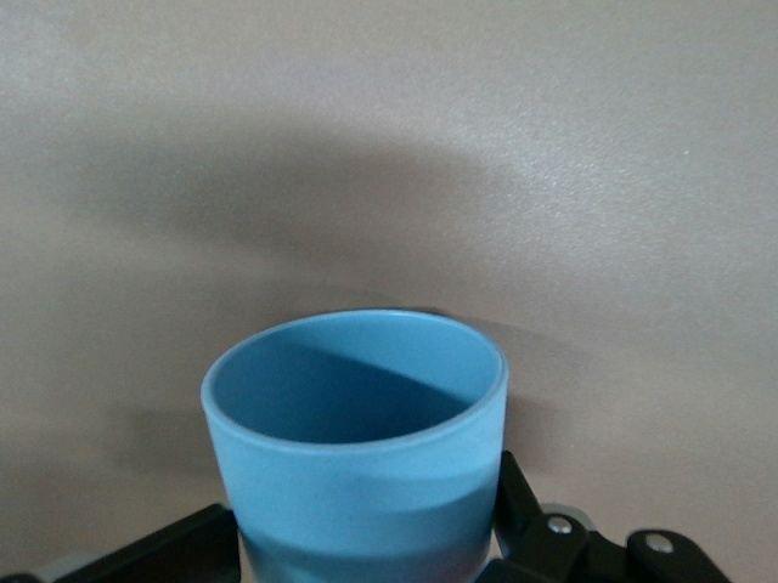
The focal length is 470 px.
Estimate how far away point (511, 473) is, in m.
0.135
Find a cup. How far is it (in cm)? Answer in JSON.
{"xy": [355, 422], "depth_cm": 15.8}
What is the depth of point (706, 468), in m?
0.161
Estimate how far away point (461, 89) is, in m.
0.139
